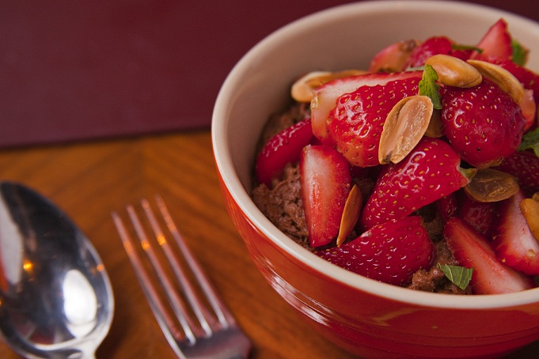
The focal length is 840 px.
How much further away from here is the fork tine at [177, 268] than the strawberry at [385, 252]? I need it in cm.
5.8

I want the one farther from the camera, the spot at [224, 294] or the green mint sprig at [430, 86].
spot at [224, 294]

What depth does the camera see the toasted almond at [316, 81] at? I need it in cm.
27.0

